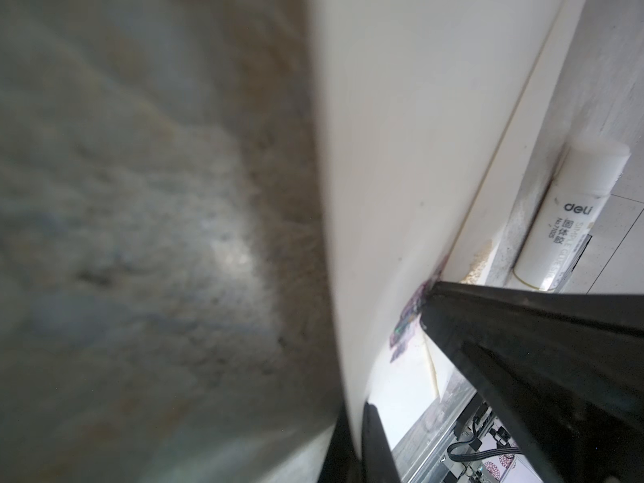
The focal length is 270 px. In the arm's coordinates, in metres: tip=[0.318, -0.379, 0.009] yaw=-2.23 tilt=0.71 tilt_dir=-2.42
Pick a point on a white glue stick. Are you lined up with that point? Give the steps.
White glue stick: pixel (596, 158)
Spot straight below the gripper: (347, 411)
Error right in the picture ≈ 0.152 m
Error up in the picture ≈ 0.058 m
Picture right, in the arm's axes = (cos(yaw), sin(yaw)) = (cos(-2.23), sin(-2.23)) = (-0.612, -0.790)
Picture up, in the arm's axes = (-sin(yaw), cos(yaw)) = (0.790, -0.612)
Move = error right × picture right + error up × picture up = 0.152 × (-0.612, -0.790) + 0.058 × (0.790, -0.612) = (-0.047, -0.156) m
New position = tip + move = (0.318, -0.379) + (-0.047, -0.156) = (0.271, -0.535) m
Distance to move = √((-0.047)² + (-0.156)²) = 0.163 m
Lined up (within 0.02 m)? 0.163 ≥ 0.02, so no
